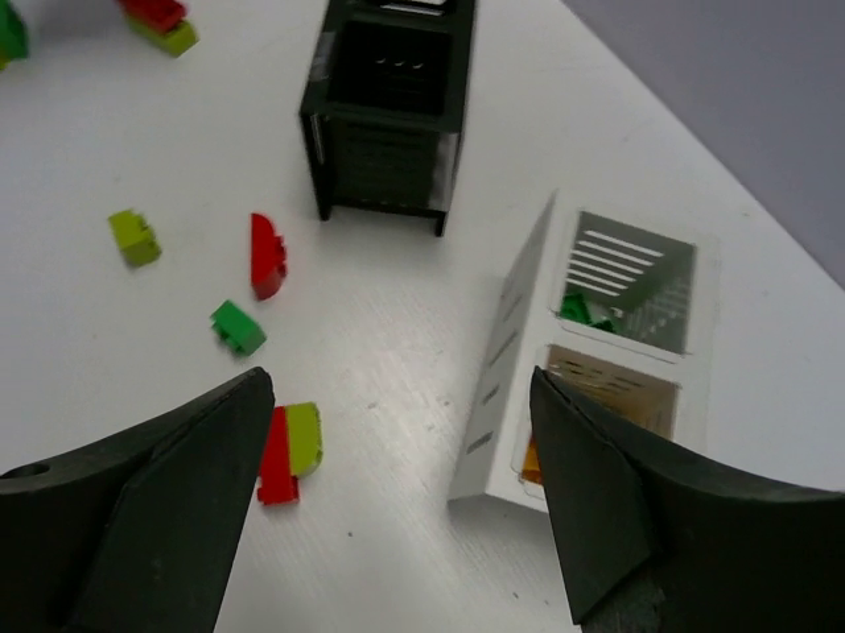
Operator: In the camera image, with column numbers increasing leftward, does the green lego at x=233, y=326 have a larger or smaller column number than the gripper?
A: smaller
B: larger
Robot: B
Operator: To drag the white container at x=647, y=276 toward the middle of the image, which side of it do you hold, right or left?
A: left
B: right
Robot: A
